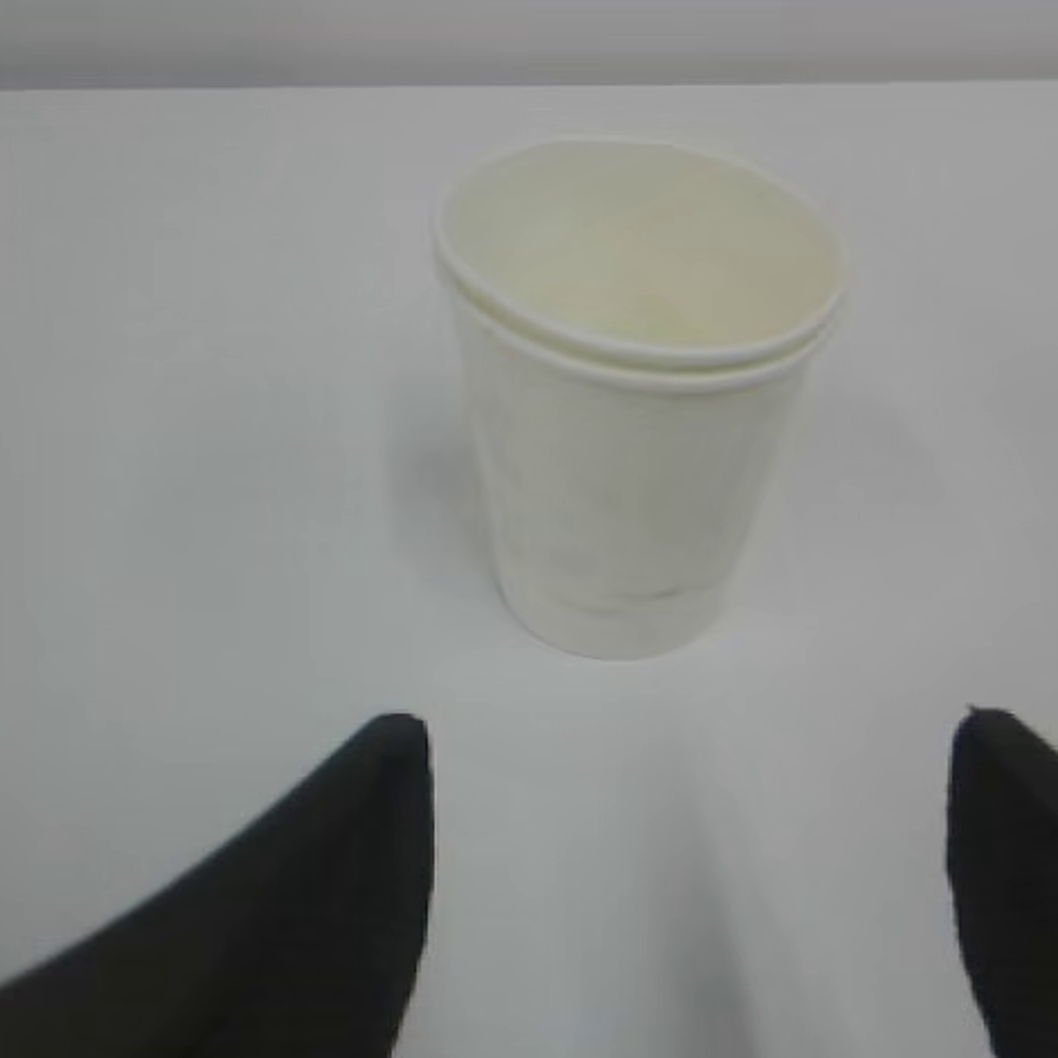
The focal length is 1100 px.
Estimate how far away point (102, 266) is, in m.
0.326
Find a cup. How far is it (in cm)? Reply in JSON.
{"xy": [644, 291], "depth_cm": 22.7}
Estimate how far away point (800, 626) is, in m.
0.253
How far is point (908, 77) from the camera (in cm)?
50.6
